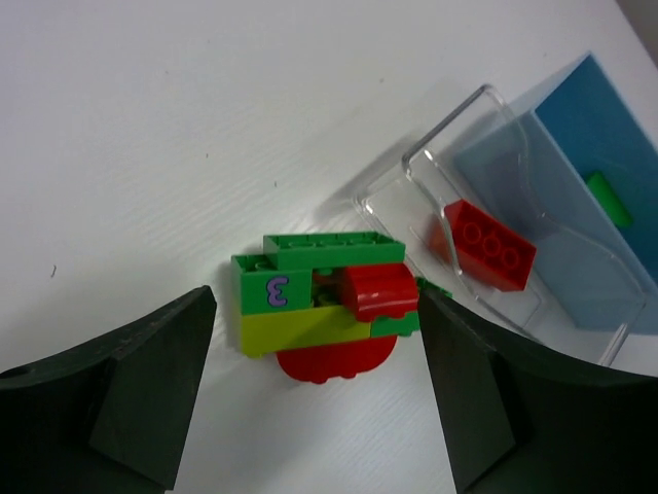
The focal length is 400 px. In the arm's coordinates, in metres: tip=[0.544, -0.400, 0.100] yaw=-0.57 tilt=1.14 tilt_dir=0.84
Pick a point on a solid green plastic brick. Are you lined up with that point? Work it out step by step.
Solid green plastic brick: at (316, 251)
Where the gripper would land if it went straight down: (292, 306)
Error right in the picture ≈ 0.008 m
Error up in the picture ≈ 0.023 m
Picture right, in the arm's axes = (cos(yaw), sin(yaw)) = (cos(-0.57), sin(-0.57)) = (0.842, -0.540)
Picture up, in the arm's axes = (-sin(yaw), cos(yaw)) = (0.540, 0.842)
Move = error right · picture right + error up · picture up = 0.008 · (0.842, -0.540) + 0.023 · (0.540, 0.842) = (0.019, 0.015) m
Target = tip + move = (0.544, -0.400) + (0.019, 0.015) = (0.563, -0.385) m
Length of the move = √(0.019² + 0.015²) = 0.024 m
Lined up (within 0.02 m)? 0.024 ≥ 0.02, so no
